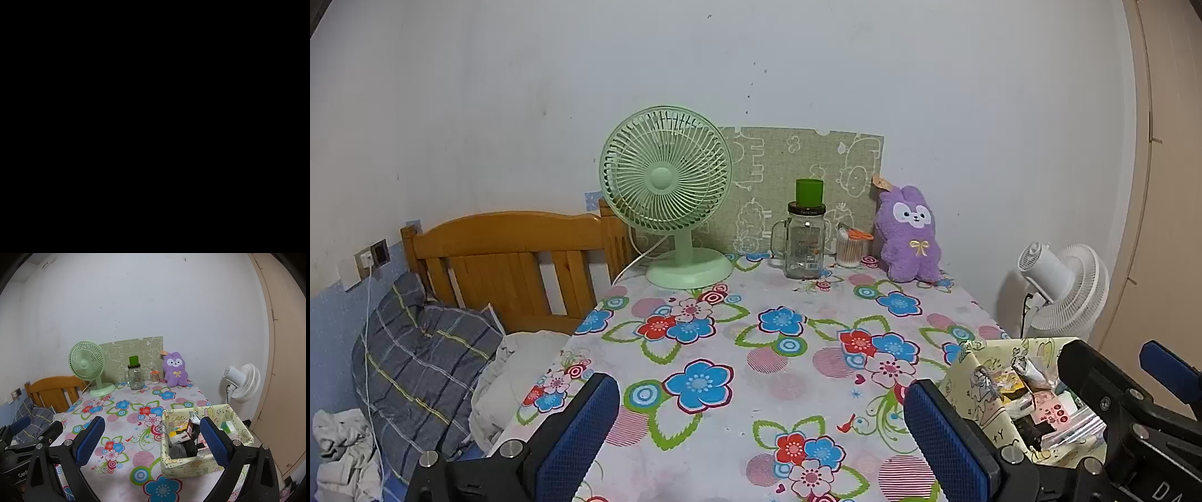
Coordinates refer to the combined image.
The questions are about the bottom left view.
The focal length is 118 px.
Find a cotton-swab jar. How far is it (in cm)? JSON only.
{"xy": [154, 377], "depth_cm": 71.5}
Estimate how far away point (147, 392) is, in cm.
63.8
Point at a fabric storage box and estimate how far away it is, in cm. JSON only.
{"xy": [191, 465], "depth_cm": 16.5}
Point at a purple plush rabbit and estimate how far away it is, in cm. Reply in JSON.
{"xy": [175, 369], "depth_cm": 65.6}
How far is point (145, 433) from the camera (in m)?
0.363
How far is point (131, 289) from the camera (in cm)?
57.1
